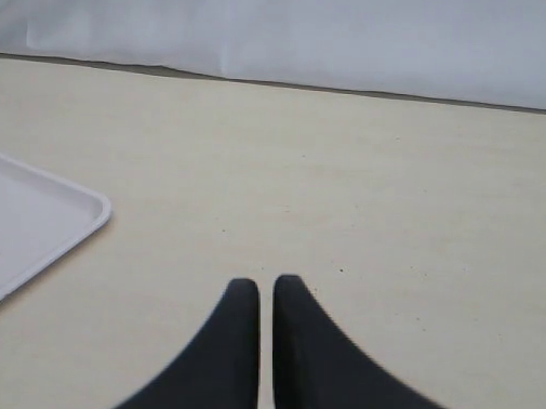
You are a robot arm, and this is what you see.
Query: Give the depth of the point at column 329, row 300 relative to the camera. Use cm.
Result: About 38.1 cm from the camera.
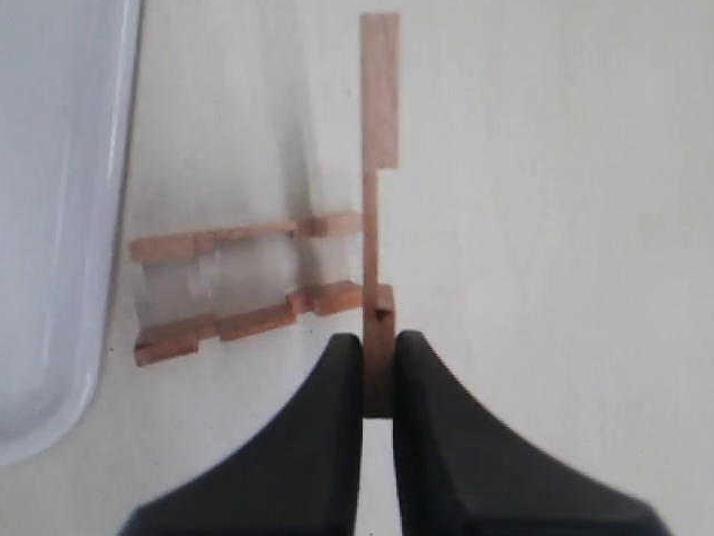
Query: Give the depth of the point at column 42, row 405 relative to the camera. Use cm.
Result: About 18.5 cm from the camera.
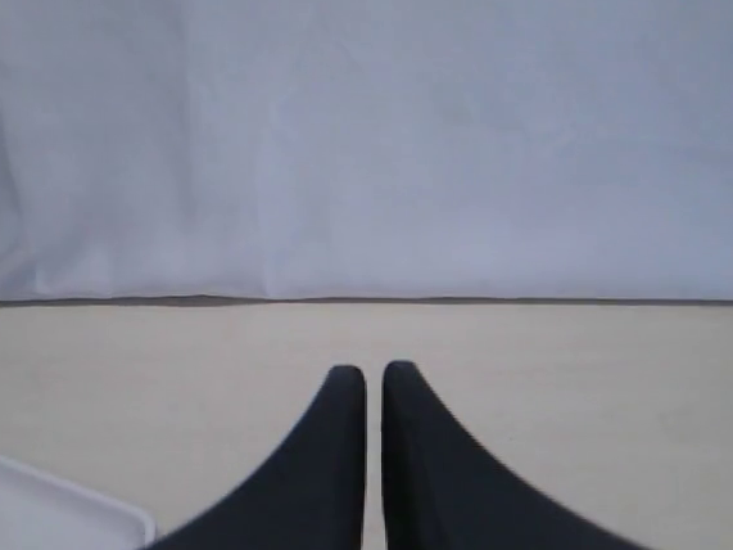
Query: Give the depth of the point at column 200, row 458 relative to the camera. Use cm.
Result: About 52.0 cm from the camera.
